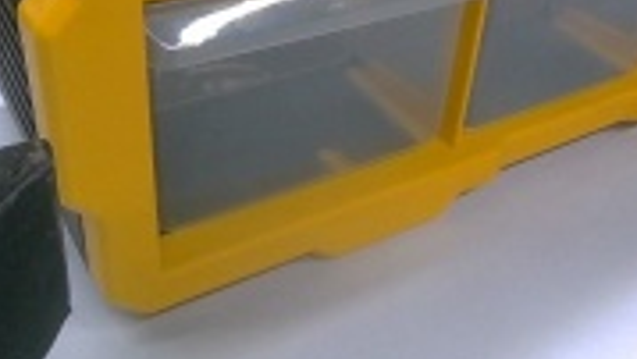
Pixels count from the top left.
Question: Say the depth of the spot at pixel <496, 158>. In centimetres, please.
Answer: 30

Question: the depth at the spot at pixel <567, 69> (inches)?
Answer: 12

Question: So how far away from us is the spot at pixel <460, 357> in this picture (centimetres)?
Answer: 25

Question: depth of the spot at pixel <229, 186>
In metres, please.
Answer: 0.25

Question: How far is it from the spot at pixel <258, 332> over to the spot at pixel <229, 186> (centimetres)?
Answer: 5

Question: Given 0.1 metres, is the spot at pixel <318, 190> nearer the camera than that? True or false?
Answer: False

